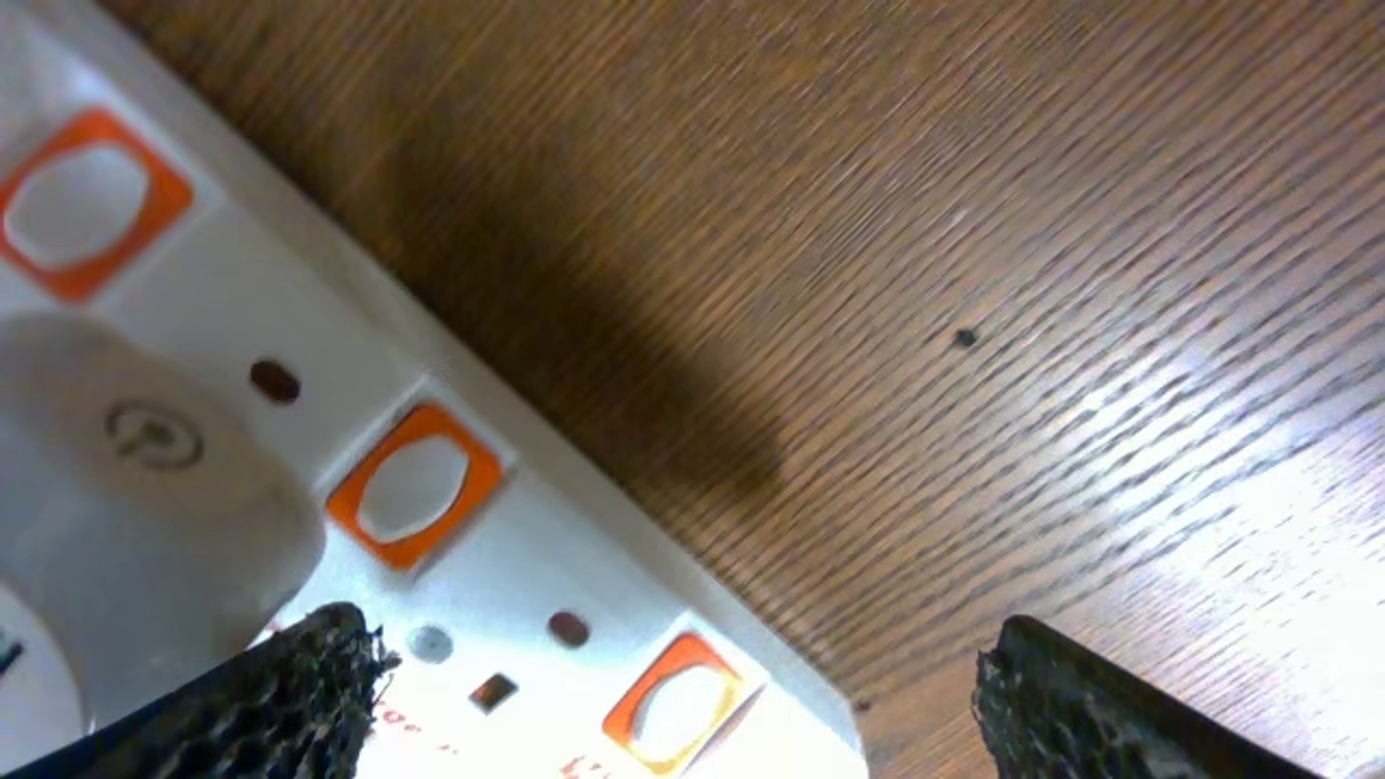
Before I pick it up, is the orange switch seen at (425, 477) wider than 41 millimeters? Return a boolean.
false

